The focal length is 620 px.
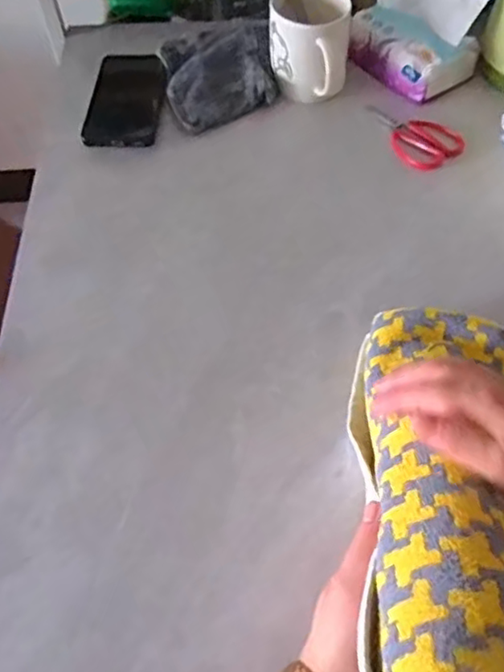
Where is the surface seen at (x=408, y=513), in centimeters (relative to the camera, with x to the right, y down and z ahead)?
(8.9, 10.0, 34.5)

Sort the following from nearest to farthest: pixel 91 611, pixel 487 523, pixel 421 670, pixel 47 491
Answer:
1. pixel 421 670
2. pixel 487 523
3. pixel 91 611
4. pixel 47 491

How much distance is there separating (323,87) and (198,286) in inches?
11.37

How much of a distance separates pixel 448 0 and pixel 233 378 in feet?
1.608

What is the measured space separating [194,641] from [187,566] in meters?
0.047

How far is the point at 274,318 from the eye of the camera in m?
0.538

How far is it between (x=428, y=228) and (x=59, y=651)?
47.2 cm

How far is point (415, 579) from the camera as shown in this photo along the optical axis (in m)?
0.309

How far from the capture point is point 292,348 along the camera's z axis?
52.3 cm

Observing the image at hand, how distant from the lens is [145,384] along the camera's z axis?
50.0 centimetres

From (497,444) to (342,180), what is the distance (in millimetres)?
375

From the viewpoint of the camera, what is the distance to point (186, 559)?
42.4 cm

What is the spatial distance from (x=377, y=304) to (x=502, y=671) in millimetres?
344

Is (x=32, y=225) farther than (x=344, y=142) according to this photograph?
No

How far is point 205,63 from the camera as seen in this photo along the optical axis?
2.394 feet

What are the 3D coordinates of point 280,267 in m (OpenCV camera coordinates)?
(0.027, -0.063, 0.576)

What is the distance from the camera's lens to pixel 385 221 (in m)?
0.609

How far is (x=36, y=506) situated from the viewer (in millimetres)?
447

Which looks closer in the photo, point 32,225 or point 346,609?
point 346,609

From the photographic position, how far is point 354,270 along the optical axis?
58.0 centimetres

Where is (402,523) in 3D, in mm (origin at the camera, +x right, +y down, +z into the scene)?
(85, 106, 342)

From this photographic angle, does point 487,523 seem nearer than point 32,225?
Yes

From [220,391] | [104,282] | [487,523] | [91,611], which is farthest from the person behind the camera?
[104,282]
